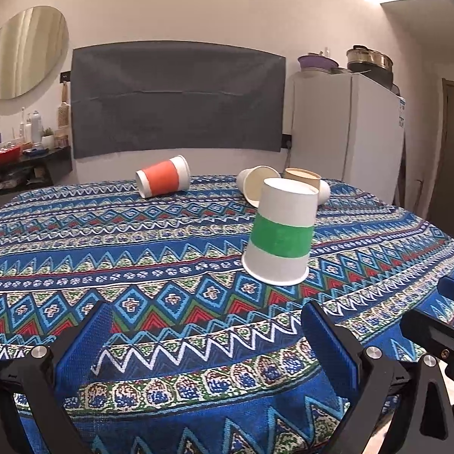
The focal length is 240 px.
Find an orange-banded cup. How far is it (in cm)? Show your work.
Position in the image: (163, 176)
Edge pixels: (136, 183), (190, 171)
Apparent size = sqrt((190 - 136)^2 + (183 - 171)^2) = 55 px
Actual size ≈ 10.2 cm
Depth = focal length * actual size / apparent size = 240 * 10.2 / 55 = 44.5 cm
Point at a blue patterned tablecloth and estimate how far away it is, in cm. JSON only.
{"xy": [130, 263], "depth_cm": 24.2}
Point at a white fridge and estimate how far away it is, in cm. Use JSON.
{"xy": [347, 130], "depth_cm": 83.7}
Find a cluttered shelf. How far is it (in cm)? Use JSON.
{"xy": [12, 164], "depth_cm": 73.5}
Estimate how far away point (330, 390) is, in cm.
11.1
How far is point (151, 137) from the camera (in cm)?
109.6
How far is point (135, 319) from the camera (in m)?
0.17
